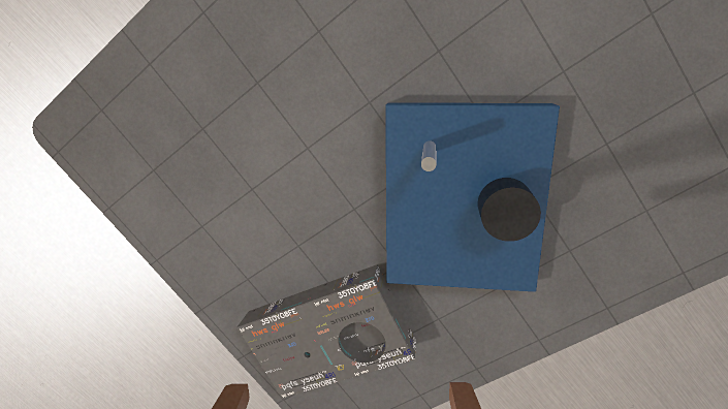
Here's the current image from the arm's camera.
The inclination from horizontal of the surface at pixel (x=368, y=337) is 0 deg.
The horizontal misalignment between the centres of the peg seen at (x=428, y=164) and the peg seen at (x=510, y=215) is 50 millimetres.
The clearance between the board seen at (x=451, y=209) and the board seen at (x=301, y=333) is 4 millimetres.
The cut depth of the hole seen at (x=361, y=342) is 10 millimetres.
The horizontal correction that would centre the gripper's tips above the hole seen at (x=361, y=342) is 62 millimetres.
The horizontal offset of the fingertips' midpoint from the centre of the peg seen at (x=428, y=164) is 65 millimetres.
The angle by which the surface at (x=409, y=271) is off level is 0 deg.
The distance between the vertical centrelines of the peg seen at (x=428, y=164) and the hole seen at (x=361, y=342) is 127 millimetres.
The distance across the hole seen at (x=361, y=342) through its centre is 30 millimetres.
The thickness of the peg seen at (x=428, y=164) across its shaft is 6 millimetres.
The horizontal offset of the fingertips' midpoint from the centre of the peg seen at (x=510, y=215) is 71 millimetres.
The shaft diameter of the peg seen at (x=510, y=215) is 28 millimetres.
